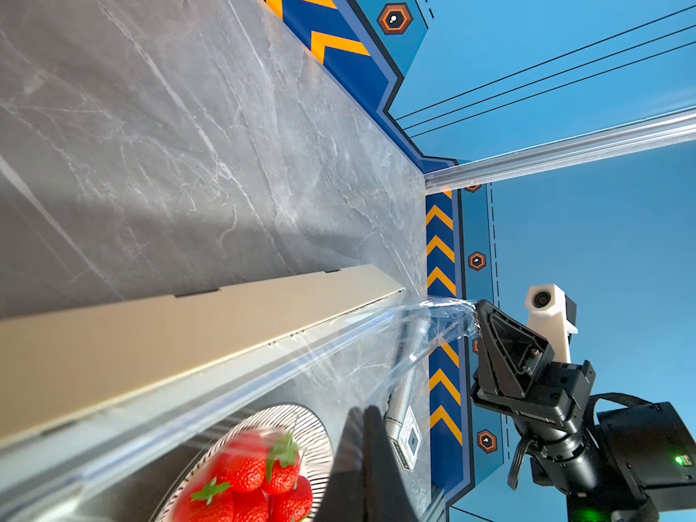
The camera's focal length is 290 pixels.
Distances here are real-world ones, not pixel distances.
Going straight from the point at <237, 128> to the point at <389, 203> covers 13.0 in.
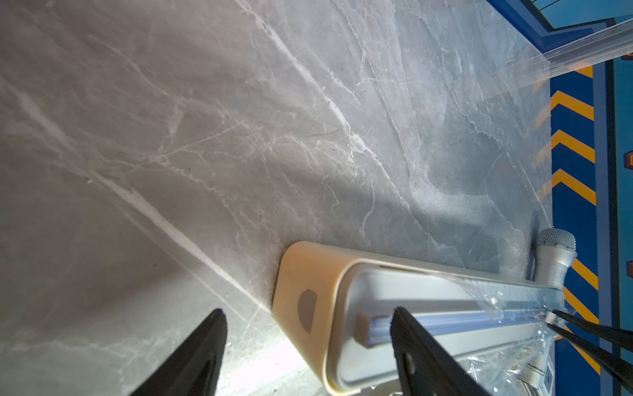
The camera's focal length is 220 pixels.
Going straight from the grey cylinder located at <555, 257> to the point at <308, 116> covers 18.3 in.
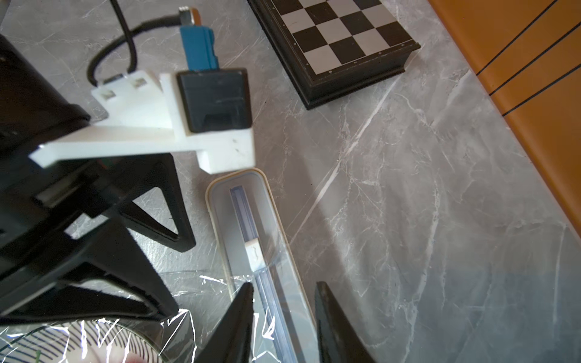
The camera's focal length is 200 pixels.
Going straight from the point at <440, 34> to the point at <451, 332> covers 15.4 in.
